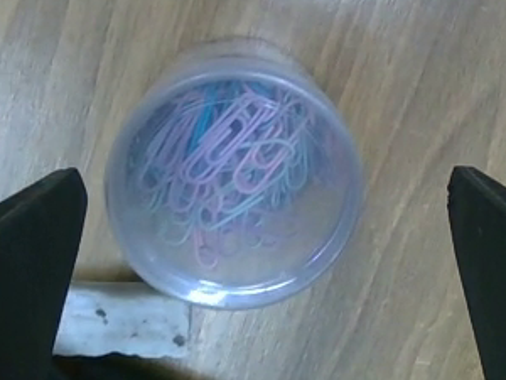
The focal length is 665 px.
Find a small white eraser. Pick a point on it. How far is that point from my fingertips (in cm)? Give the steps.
Where the fingertips would meet: at (262, 184), depth ≈ 14.9 cm
Small white eraser: at (130, 318), depth ≈ 19.9 cm
Ahead = object depth - fingertip depth = 19.9 - 14.9 = 5.0 cm
Right of the fingertips ≈ -4.2 cm
Down from the fingertips ≈ 4.7 cm
Distance = sqrt(ahead^2 + right^2 + down^2) = sqrt(5.0^2 + (-4.2)^2 + 4.7^2) = 8.0 cm
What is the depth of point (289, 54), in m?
0.200
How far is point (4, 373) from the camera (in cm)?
10.8
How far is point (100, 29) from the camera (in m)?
0.194
